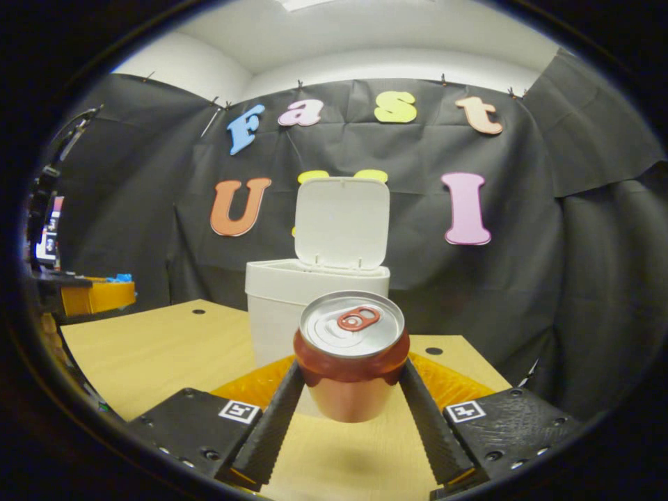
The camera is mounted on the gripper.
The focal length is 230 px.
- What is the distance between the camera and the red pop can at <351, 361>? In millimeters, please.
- I'd say 96 mm.
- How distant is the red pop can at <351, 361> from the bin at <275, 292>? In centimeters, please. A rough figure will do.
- Around 19 cm, point to point.
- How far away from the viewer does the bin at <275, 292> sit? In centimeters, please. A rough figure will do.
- I'd estimate 27 cm.
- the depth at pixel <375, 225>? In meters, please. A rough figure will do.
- Maybe 0.42 m.
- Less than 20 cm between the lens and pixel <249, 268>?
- nope
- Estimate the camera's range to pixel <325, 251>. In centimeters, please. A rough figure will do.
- That's 45 cm.
